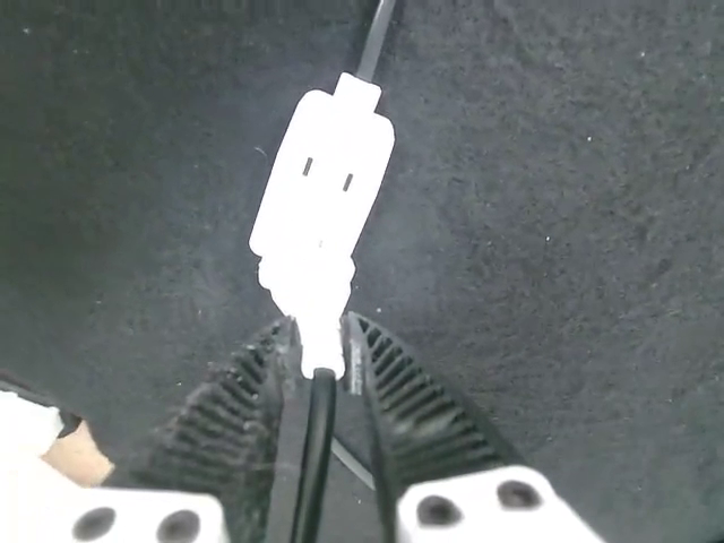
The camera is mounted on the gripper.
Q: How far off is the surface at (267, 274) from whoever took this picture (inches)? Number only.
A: 5.7
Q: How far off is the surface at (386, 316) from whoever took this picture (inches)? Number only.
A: 7.2
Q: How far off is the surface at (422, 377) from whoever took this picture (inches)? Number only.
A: 4.2
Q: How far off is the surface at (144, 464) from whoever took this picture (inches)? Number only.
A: 3.3
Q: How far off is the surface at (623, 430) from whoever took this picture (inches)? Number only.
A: 8.4
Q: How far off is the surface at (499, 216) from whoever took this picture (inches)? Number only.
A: 6.7
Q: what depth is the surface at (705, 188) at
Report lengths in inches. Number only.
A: 6.6
